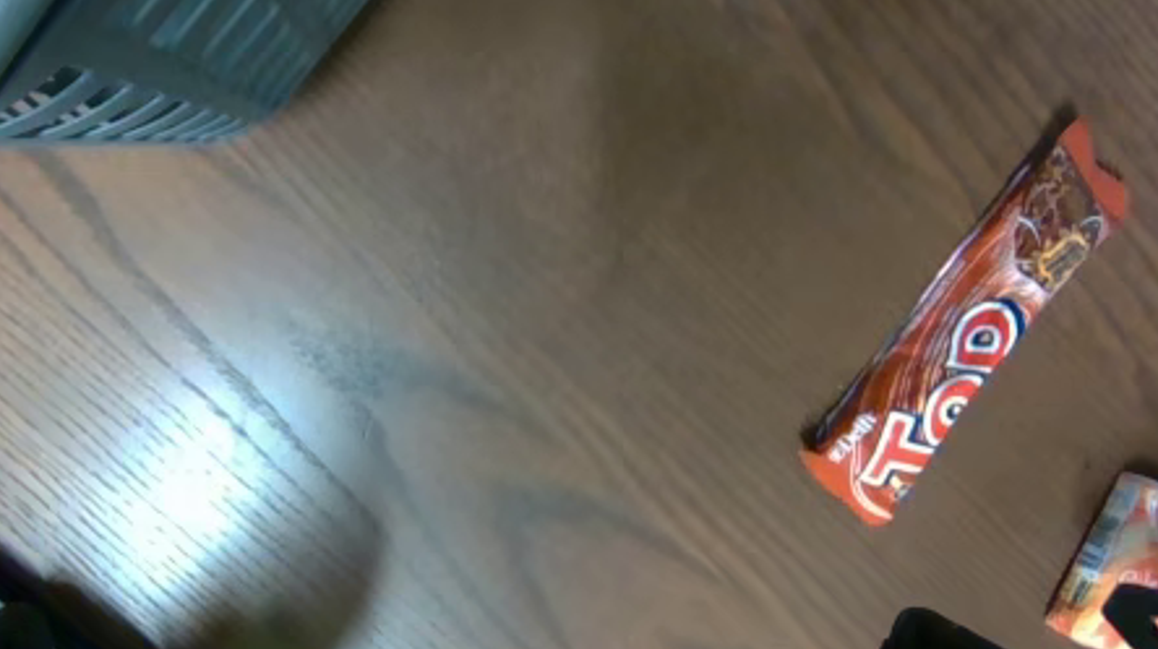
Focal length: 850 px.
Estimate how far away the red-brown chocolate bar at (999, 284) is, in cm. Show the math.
Real size ≈ 17.7 cm
Endpoints: (834, 493), (1097, 163)
Size in the image = √((1097 − 834)² + (493 − 163)²) = 422 px
Distance = focal length × real size ÷ size in the image = 850 × 17.7 ÷ 422 = 35.7 cm
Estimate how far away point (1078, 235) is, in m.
0.348
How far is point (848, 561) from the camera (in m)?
0.381
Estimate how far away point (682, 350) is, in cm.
37.1
